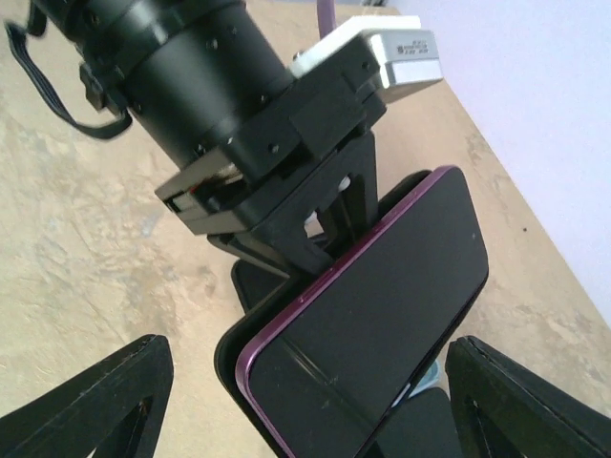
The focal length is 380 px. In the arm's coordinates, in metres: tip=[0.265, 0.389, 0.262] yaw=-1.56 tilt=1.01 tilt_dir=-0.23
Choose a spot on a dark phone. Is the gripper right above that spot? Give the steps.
Dark phone: at (323, 372)
Where the gripper would land: (272, 374)
Error right in the picture: about 0.021 m
Error up in the picture: about 0.003 m
Picture right, in the arm's axes = (cos(yaw), sin(yaw)) = (cos(-1.56), sin(-1.56)) = (0.011, -1.000)
Picture up, in the arm's axes = (-sin(yaw), cos(yaw)) = (1.000, 0.011)
Move = error right * picture right + error up * picture up = 0.021 * (0.011, -1.000) + 0.003 * (1.000, 0.011) = (0.003, -0.021) m
Goal = tip + move = (0.265, 0.389) + (0.003, -0.021) = (0.268, 0.368) m
Length of the move = sqrt(0.003^2 + (-0.021)^2) = 0.021 m
Lined up (within 0.02 m)? 0.021 >= 0.02, so no
